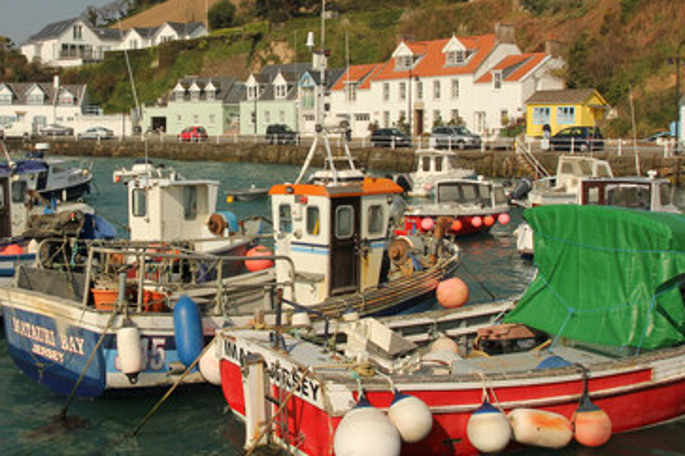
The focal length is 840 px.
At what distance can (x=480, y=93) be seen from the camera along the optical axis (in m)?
61.2

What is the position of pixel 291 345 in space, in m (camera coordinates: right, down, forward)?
(-0.67, 1.51, 10.91)

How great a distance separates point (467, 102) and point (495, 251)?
120 feet

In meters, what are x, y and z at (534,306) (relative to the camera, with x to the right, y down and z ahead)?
(2.78, 1.12, 12.80)

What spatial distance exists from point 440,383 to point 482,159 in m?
39.4

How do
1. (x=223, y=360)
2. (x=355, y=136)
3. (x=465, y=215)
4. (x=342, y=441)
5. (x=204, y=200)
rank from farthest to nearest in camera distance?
(x=355, y=136) → (x=465, y=215) → (x=204, y=200) → (x=223, y=360) → (x=342, y=441)

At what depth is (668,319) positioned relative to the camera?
12014 millimetres

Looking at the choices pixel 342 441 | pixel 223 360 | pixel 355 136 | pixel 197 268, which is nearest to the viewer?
pixel 342 441

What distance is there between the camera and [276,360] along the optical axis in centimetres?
1013

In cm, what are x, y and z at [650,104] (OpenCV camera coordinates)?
(1907, -780, 5456)

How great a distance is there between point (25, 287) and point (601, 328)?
8.48 m

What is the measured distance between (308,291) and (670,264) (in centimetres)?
546

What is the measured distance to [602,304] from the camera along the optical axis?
479 inches

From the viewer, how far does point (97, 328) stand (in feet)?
37.8

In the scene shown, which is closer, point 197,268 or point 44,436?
point 44,436

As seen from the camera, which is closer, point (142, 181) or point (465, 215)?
point (142, 181)

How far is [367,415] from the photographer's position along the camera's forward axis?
358 inches

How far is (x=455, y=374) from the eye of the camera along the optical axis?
10323mm

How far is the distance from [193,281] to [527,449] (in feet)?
19.3

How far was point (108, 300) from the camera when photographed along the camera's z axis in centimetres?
1226

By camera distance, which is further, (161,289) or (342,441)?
(161,289)

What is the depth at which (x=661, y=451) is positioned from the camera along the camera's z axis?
11806mm

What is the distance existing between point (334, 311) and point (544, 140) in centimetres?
3844
